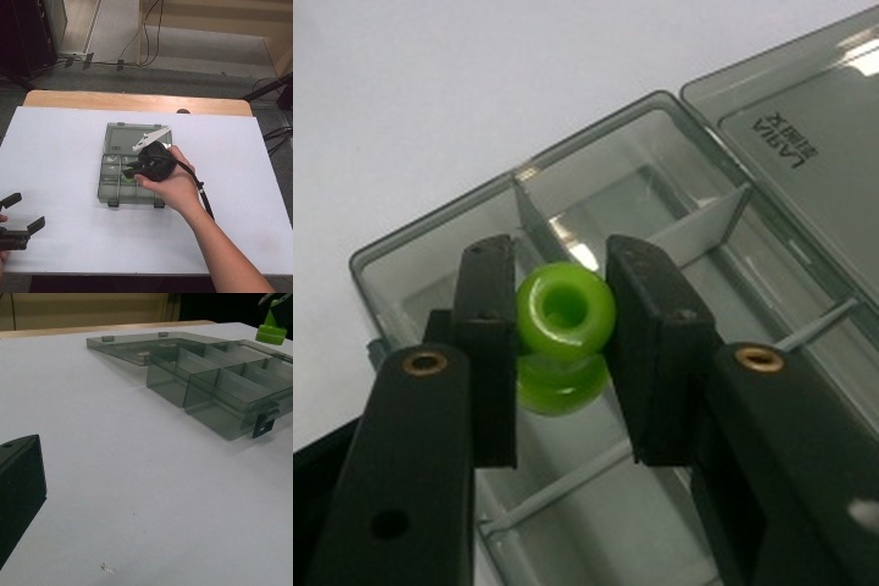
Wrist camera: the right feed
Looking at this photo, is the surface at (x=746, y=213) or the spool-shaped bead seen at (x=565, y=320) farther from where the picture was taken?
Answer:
The surface at (x=746, y=213)
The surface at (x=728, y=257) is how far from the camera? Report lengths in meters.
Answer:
0.216 meters
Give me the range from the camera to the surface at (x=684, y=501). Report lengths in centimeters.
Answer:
18.3 centimeters
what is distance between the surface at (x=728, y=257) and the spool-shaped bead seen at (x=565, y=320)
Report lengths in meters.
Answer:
0.131 meters
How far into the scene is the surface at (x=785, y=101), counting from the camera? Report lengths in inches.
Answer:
9.7 inches
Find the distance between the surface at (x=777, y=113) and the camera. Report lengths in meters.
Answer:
0.240 meters
